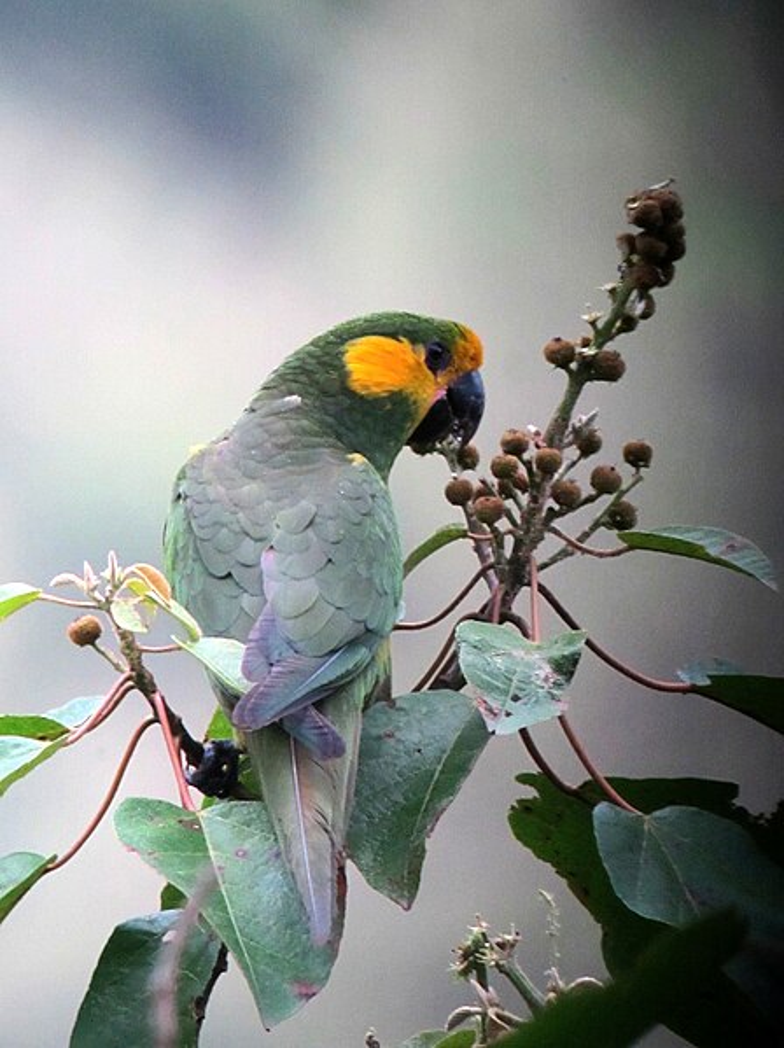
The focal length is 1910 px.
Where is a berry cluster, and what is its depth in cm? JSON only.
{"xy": [545, 480], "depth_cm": 106.4}
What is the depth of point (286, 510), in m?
1.116
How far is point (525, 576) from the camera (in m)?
1.093
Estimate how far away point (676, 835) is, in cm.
92.1
